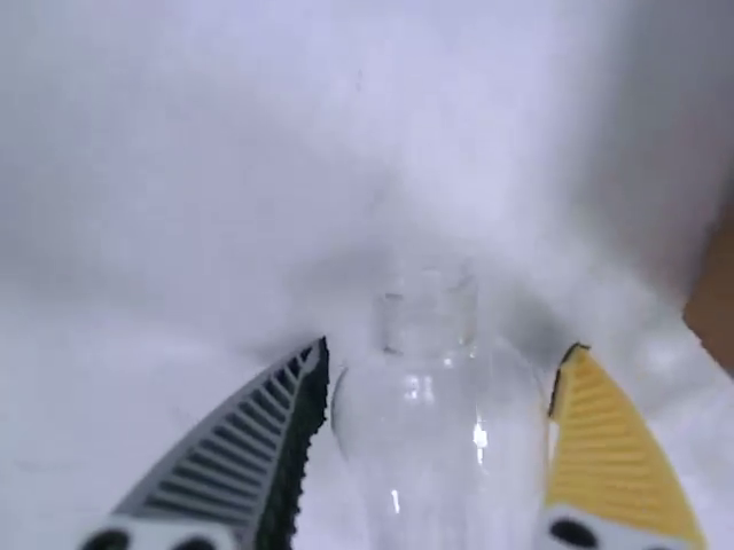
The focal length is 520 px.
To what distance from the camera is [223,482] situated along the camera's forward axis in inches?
3.38

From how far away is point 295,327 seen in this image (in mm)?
120

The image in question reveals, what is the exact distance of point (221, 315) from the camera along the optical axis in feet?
0.389

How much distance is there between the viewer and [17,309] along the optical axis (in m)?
0.118

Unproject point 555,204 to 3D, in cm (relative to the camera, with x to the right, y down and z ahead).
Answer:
(3.8, -1.5, 10.6)

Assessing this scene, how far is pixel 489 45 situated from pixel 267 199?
5.1 cm

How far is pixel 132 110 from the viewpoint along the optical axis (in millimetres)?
98

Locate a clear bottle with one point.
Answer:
[436, 414]

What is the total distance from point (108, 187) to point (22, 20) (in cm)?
3.2

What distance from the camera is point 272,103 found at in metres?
0.097

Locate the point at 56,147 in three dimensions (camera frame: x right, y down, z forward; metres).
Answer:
(-0.061, -0.025, 0.101)

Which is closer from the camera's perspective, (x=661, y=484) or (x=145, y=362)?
(x=661, y=484)

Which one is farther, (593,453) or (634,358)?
(634,358)

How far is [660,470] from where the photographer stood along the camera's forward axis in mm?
87

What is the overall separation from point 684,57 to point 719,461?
106 mm

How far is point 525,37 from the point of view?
0.300 ft

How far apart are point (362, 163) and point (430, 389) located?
0.051 m
